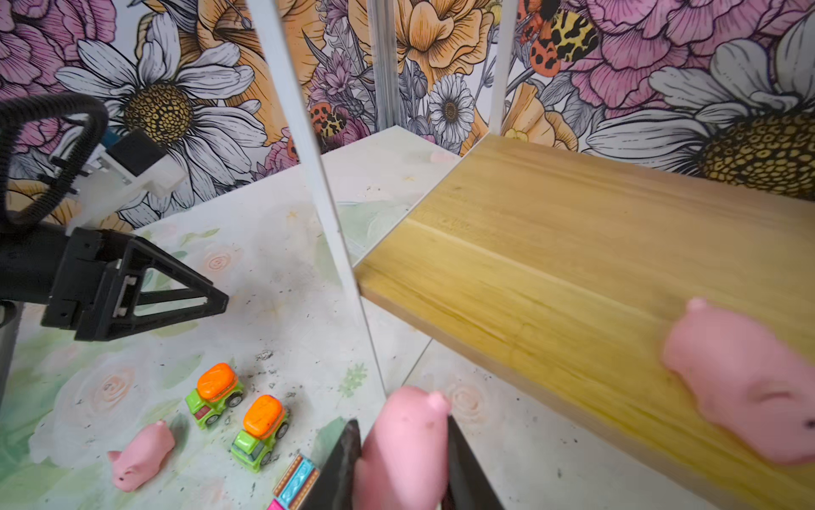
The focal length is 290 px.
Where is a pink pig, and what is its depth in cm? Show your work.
Pixel: (137, 463)
Endpoints: (131, 441), (154, 475)
Size in the image = √((154 − 131)² + (475 − 441)²) = 41 px
Real size ≈ 3.4 cm
Depth = focal length × real size ÷ size in the image = 290 × 3.4 ÷ 41 = 24.0 cm
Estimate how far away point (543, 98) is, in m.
0.426
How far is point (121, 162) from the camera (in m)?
0.224
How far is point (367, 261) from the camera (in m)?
0.168
